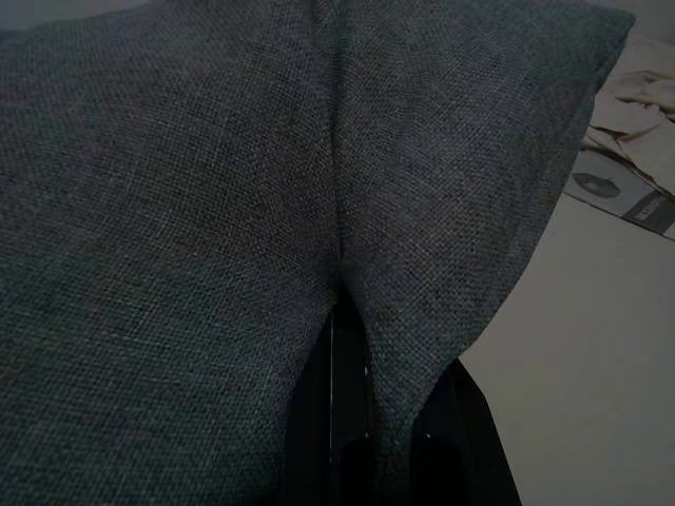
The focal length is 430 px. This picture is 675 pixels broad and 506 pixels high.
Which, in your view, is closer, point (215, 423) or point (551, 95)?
point (215, 423)

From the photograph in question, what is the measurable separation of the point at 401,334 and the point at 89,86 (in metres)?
0.08

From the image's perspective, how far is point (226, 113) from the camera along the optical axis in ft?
0.28

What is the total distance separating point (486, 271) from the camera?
77mm

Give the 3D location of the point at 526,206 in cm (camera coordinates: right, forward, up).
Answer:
(4.0, 9.0, 0.9)

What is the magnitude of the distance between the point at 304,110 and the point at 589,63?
82mm

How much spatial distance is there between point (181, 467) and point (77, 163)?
57 millimetres

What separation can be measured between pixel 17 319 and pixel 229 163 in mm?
44

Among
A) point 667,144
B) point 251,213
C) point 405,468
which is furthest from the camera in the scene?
point 667,144

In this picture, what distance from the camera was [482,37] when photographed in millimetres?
104

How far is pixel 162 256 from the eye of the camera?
77 mm

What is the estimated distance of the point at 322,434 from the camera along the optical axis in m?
0.07

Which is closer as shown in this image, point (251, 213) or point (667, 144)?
point (251, 213)

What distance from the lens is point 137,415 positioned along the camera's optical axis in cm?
7.1

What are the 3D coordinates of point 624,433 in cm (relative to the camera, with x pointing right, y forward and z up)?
(17.2, 25.2, -11.0)

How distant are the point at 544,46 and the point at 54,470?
13.5 centimetres

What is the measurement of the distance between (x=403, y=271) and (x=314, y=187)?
31 mm

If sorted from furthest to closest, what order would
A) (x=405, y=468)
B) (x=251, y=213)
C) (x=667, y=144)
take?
(x=667, y=144)
(x=251, y=213)
(x=405, y=468)

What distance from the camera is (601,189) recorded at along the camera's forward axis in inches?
18.98

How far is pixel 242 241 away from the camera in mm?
85

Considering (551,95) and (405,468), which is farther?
(551,95)

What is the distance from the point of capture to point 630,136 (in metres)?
0.55

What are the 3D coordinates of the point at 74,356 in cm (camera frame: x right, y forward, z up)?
(-4.3, 6.9, -1.7)
